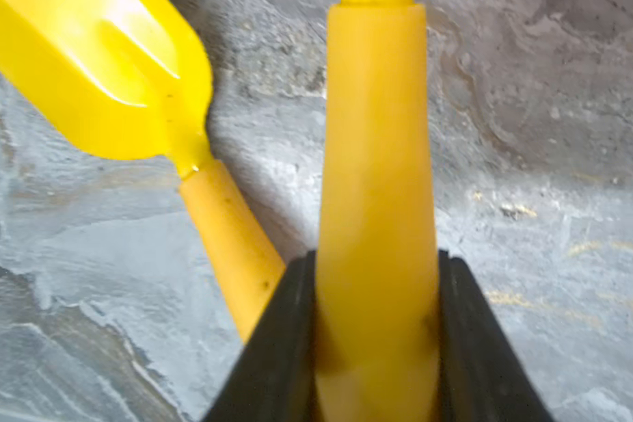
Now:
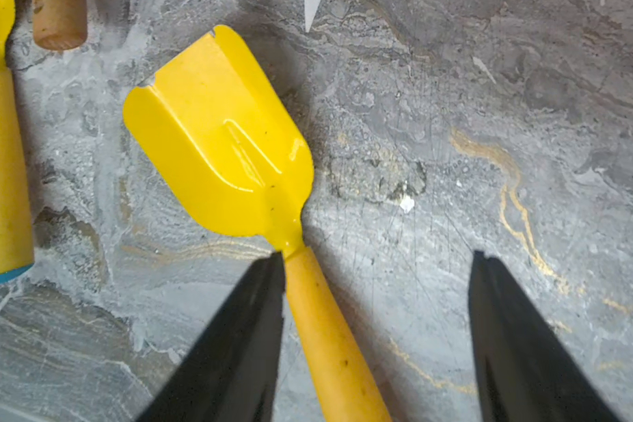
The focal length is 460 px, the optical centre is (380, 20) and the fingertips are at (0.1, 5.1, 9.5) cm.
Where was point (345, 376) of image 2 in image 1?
[265, 299]
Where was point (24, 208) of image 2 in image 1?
out of view
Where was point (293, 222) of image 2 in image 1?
[197, 134]
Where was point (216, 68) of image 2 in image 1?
out of view
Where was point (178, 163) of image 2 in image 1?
[48, 84]
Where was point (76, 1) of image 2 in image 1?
out of view
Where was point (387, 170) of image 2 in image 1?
[302, 57]
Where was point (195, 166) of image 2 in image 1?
[73, 84]
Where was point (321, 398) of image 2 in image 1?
[240, 328]
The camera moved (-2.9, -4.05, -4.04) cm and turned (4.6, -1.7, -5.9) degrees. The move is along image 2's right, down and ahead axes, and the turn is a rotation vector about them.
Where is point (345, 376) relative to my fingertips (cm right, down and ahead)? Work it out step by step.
In image 1: (265, 299)
Lens distortion: small
With the camera's turn undone = (265, 299) rotated by (-4.6, 1.7, 5.9) degrees = (243, 336)
Parallax in x = 243 - 345 = -102 px
Pixels from centre = 243 - 380 = -137 px
Depth = (focal length * move right - pixels from centre * move ahead) / parallax = (460 * (-2.9) - (-137) * (-4.04)) / (-102) = (-1334 - 553.48) / (-102) = -1887.48 / (-102) = 18.5 cm
Right of the camera ~ -1.4 cm
Down from the camera ~ 13.5 cm
From the fingertips = (right, down, depth) - fingertips = (-1.4, 13.5, 18.5) - (0.1, 5.1, 9.5) = (-1.5, 8.4, 9.0) cm
Would closing now pinch that exact spot? no
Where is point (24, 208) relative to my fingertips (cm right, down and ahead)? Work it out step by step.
In image 1: out of view, so can't triangulate
Depth by eye ~ 24.1 cm
Right of the camera ~ -18.6 cm
Down from the camera ~ 9.2 cm
From the fingertips = (right, down, depth) - fingertips = (-18.6, 9.2, 24.1) - (0.1, 5.1, 9.5) = (-18.7, 4.1, 14.6) cm
Would closing now pinch that exact spot? no
